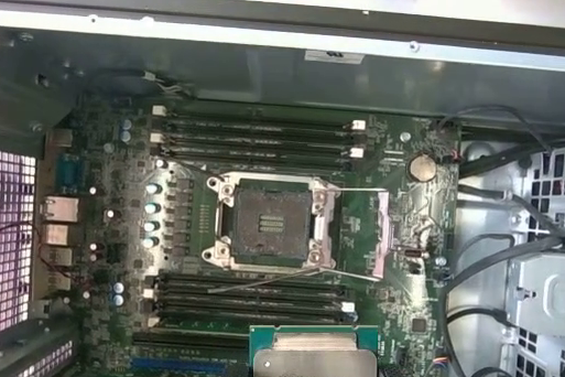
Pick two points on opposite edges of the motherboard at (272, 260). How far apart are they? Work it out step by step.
Actual span ≈ 29.2 cm
Endpoints: (69, 249), (449, 271)
Apparent span = √((449 - 69)² + (271 - 249)²) = 381 px
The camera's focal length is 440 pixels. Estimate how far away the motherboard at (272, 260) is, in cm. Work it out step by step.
Depth = focal length × actual span / apparent span = 440 × 29.2 / 381 = 33.7 cm
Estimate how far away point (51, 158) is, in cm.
31.4
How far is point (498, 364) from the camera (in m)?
0.36
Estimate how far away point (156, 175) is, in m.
0.34
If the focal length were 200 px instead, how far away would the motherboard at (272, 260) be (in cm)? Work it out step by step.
Depth = focal length × actual span / apparent span = 200 × 29.2 / 381 = 15.3 cm
